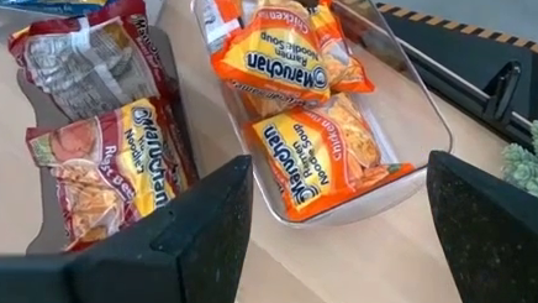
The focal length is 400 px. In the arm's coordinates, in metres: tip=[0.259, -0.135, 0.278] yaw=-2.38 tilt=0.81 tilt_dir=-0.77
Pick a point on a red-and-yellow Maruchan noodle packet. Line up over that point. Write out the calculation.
Red-and-yellow Maruchan noodle packet: pixel (320, 147)
Going straight down, the gripper lands at: (326, 265)
Offset right in the picture: about -0.006 m
Offset up in the picture: about 0.097 m
Picture right, in the arm's axes = (cos(yaw), sin(yaw)) = (cos(-2.38), sin(-2.38)) = (-0.724, -0.690)
Picture up, in the arm's axes = (-sin(yaw), cos(yaw)) = (0.690, -0.724)
Move = offset right * picture right + offset up * picture up = -0.006 * (-0.724, -0.690) + 0.097 * (0.690, -0.724) = (0.071, -0.066) m
Goal = tip + move = (0.259, -0.135) + (0.071, -0.066) = (0.330, -0.201) m
Distance to move = sqrt(0.071^2 + (-0.066)^2) = 0.097 m
Lined up before the move (within 0.02 m)? 0.097 >= 0.02, so no
